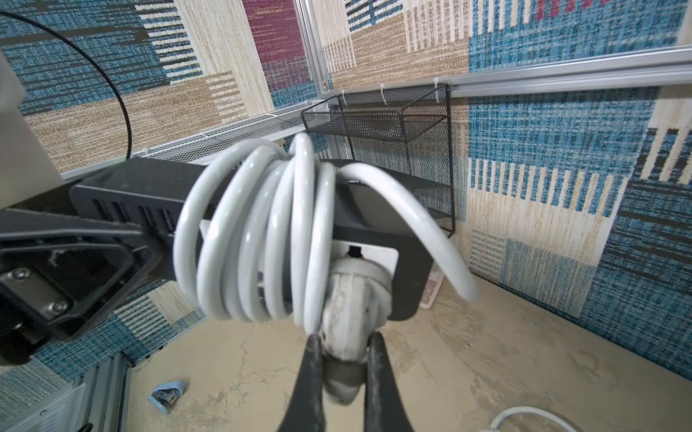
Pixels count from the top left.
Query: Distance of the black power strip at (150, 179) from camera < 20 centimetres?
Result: yes
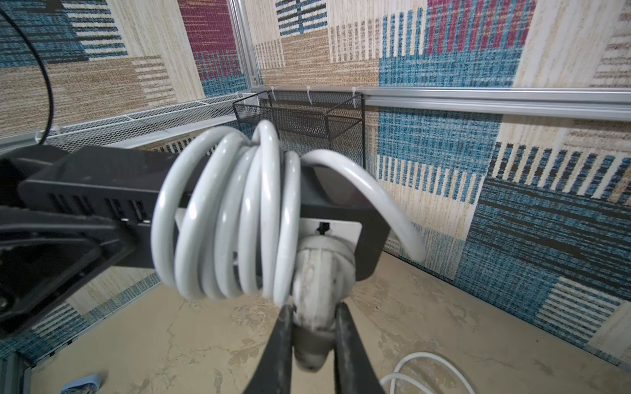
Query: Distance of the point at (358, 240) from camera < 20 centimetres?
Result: yes
